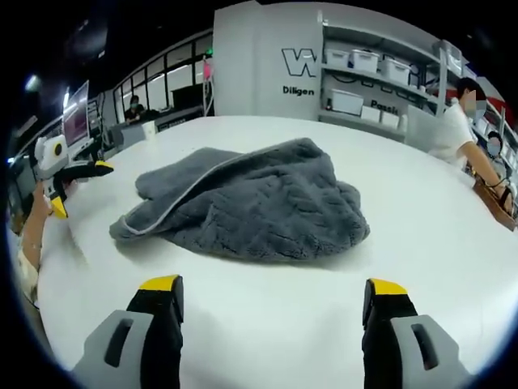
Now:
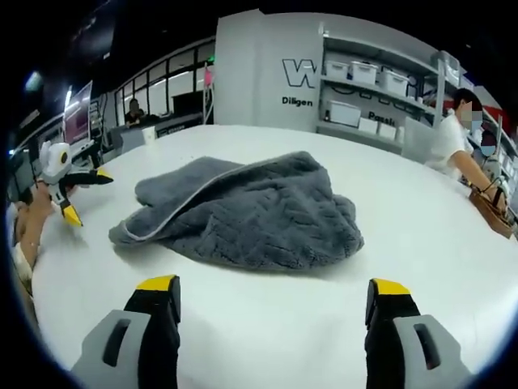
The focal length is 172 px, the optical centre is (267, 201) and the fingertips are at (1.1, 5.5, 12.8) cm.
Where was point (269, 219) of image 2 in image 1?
[271, 206]
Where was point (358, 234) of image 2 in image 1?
[364, 222]
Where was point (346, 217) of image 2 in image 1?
[351, 204]
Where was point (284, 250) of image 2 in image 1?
[287, 239]
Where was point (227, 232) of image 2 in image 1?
[227, 221]
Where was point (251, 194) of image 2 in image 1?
[252, 181]
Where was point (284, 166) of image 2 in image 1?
[286, 153]
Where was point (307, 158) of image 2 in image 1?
[310, 144]
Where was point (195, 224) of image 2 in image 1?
[195, 215]
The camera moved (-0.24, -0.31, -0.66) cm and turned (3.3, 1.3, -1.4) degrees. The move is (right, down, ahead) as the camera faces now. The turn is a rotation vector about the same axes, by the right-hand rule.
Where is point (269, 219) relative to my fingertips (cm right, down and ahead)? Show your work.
Same point in image 1: (271, 206)
Lens distortion: small
Corrected for the turn = (271, 206) rotated by (-3.3, -1.3, 1.4) degrees = (267, 216)
Parallax in y = 216 − 219 = -3 px, too small to triangulate
Depth ≈ 19.6 cm
Right of the camera = (x − centre x) × depth ÷ focal length = (269 − 267) × 19.6 ÷ 172 = 0.2 cm
Down from the camera = (y − centre y) × depth ÷ focal length = (219 − 201) × 19.6 ÷ 172 = 2.1 cm
From the fingertips = (right, down, depth) − fingertips = (0.2, 2.1, 19.6) − (1.1, 5.5, 12.8) = (-0.9, -3.4, 6.8) cm
If I closed now, would that point be between the fingertips? no
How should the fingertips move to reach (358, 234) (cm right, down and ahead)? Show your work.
Same point in image 1: (364, 222)
Lens distortion: too large to triangulate
Depth ≈ 16.5 cm
Right of the camera ≈ 9.9 cm
Down from the camera ≈ 3.6 cm
From the fingertips = (right, down, depth) − fingertips = (9.9, 3.6, 16.5) − (1.1, 5.5, 12.8) = (8.8, -1.9, 3.7) cm
If I closed now, would that point be between the fingertips? no
